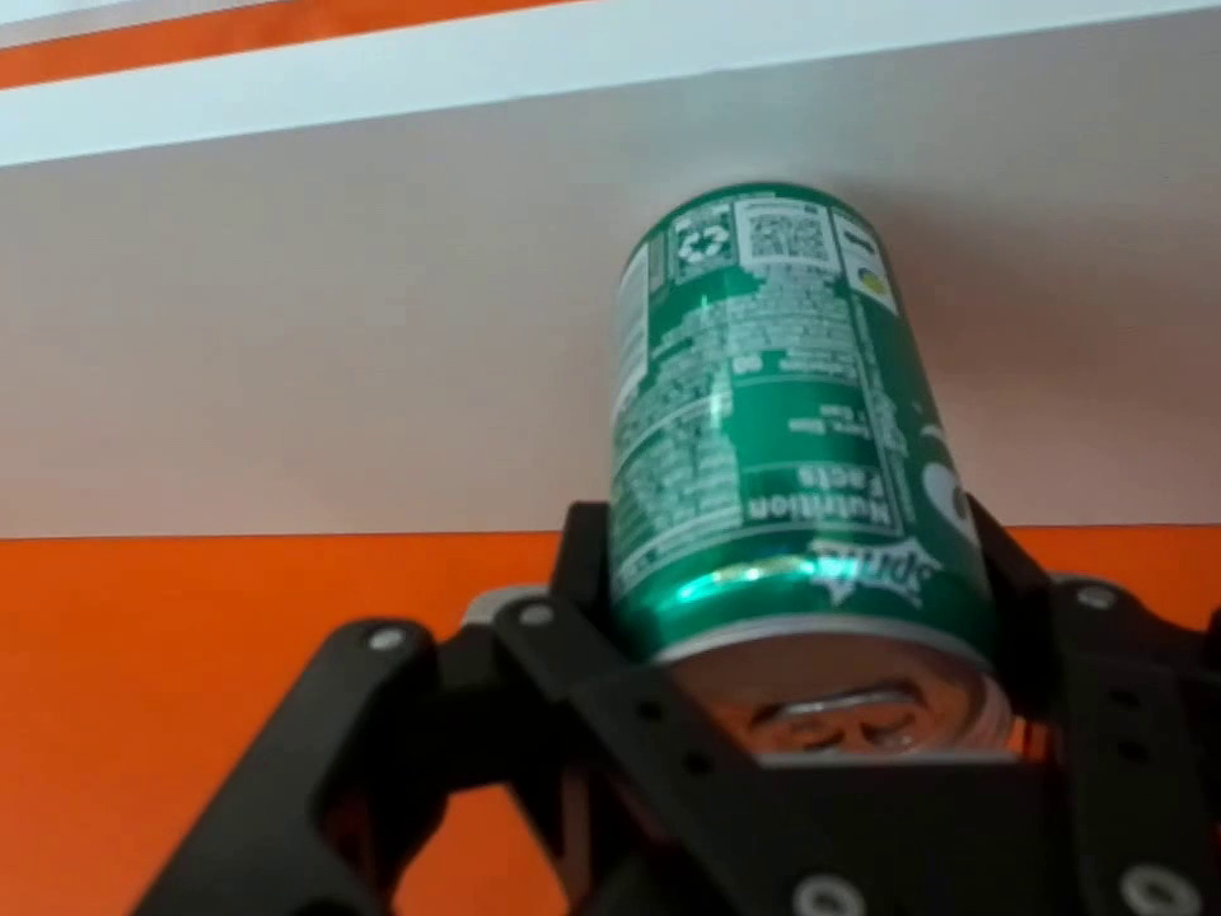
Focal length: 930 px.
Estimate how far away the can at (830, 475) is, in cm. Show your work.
Real size ~ 5.2 cm
Endpoints: (609, 510), (952, 456)
Apparent size = sqrt((952 - 609)**2 + (510 - 456)**2) = 347 px
Depth = focal length * real size / apparent size = 930 * 5.2 / 347 = 13.9 cm
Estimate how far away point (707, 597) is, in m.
0.118
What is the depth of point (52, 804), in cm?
35.2
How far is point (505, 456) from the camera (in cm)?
30.4
